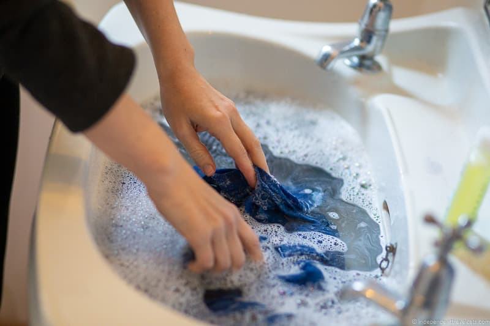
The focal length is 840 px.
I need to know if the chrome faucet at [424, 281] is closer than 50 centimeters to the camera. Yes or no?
no
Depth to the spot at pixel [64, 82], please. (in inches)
33.9 inches
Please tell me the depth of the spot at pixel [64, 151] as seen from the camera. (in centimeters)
107.9 centimeters
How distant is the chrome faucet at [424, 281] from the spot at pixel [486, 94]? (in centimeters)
48.5 centimeters
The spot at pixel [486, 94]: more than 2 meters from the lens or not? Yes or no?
no
